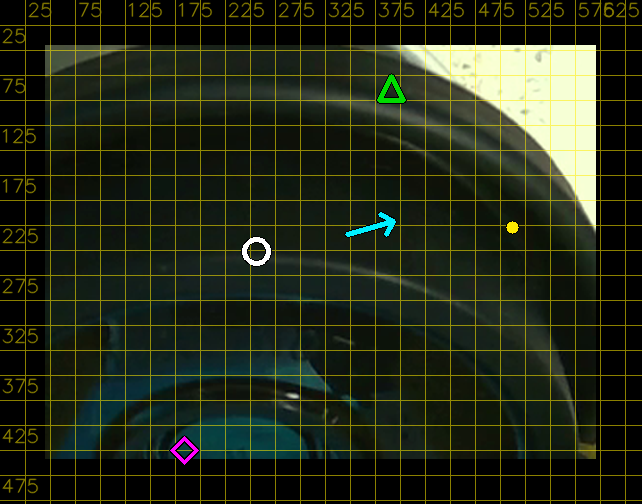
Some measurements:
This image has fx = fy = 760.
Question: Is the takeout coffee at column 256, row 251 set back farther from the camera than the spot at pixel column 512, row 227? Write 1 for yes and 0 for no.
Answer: 0

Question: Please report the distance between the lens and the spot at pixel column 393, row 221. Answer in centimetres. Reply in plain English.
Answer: The camera is 7.1 cm from the spot at pixel column 393, row 221.

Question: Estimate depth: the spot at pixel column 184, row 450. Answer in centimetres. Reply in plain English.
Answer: That's 8.2 cm.

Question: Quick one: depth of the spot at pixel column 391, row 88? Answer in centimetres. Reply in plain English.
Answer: 7.4 cm.

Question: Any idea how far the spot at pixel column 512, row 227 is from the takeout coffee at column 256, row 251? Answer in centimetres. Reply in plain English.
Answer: Somewhere around 3.4 cm.

